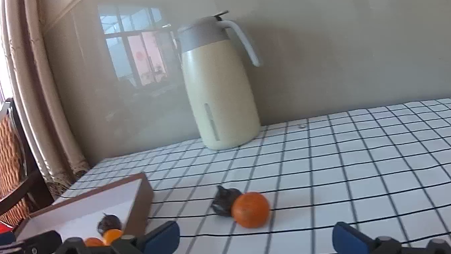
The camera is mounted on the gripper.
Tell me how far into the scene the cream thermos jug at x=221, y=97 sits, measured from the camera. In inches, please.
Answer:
18.2 inches.
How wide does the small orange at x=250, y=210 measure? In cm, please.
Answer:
It's about 4.2 centimetres across.
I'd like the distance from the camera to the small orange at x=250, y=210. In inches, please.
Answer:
The small orange at x=250, y=210 sits about 10.6 inches away.
